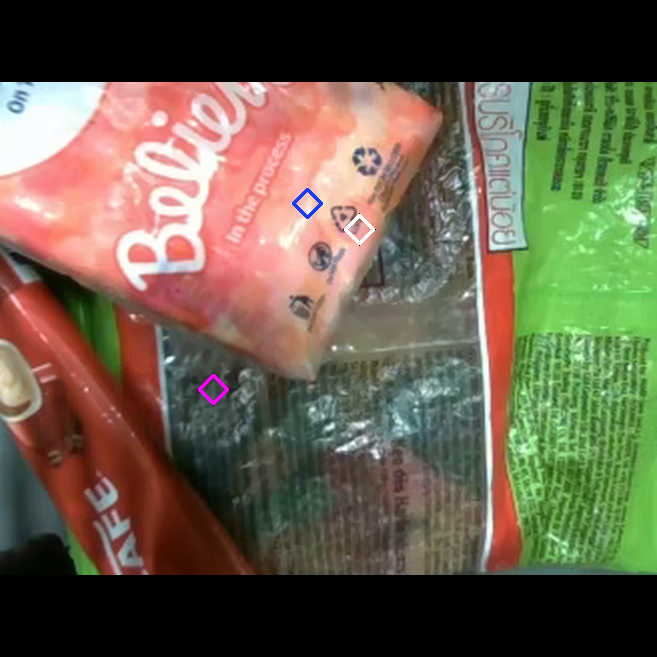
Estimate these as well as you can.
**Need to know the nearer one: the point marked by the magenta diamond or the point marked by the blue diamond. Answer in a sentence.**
Measured from the camera, the closer of the point marked by the magenta diamond and the point marked by the blue diamond is the point marked by the blue diamond.

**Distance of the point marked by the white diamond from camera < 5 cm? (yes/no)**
no

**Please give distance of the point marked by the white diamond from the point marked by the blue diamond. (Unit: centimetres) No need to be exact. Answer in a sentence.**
Measured point to point, the point marked by the white diamond and the point marked by the blue diamond are 1 cm apart.

